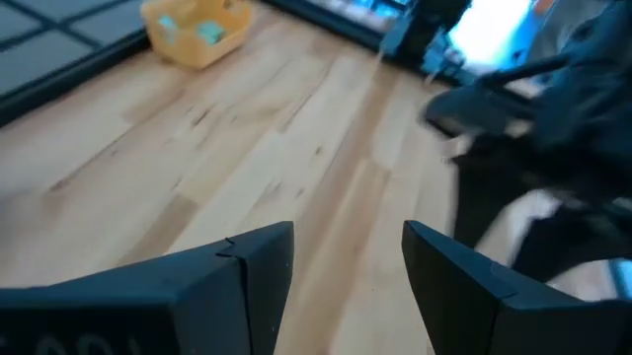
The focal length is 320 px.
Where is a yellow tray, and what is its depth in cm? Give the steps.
Location: (179, 43)
Edge pixels: (148, 34), (246, 34)
Size in pixels = 246 - 148 = 98 px
Real size ≈ 14.4 cm
Depth = focal length * real size / size in pixels = 320 * 14.4 / 98 = 47.0 cm
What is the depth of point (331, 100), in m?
0.511
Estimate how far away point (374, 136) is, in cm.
48.1
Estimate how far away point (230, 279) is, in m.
0.061
